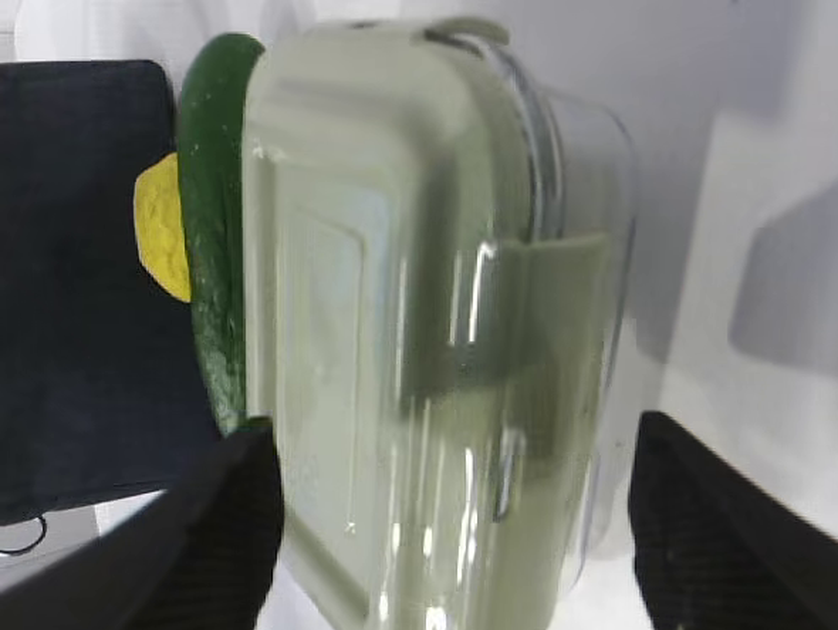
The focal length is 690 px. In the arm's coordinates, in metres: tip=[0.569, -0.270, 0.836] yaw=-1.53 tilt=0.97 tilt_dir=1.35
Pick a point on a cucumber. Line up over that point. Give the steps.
Cucumber: at (213, 100)
Going straight down, the gripper lands at: (474, 454)
Offset right in the image ≈ -0.170 m
Offset up in the image ≈ 0.073 m
Image right, in the arm's axes = (cos(yaw), sin(yaw)) = (cos(-1.53), sin(-1.53)) = (0.041, -0.999)
Image up, in the arm's axes = (-sin(yaw), cos(yaw)) = (0.999, 0.041)
Move = offset right × image right + offset up × image up = -0.170 × (0.041, -0.999) + 0.073 × (0.999, 0.041) = (0.066, 0.173) m
New position = tip + move = (0.569, -0.270) + (0.066, 0.173) = (0.635, -0.097) m
Distance to move = √(0.066² + 0.173²) = 0.185 m
Lined up before moving (within 0.02 m)? 0.185 ≥ 0.02, so no
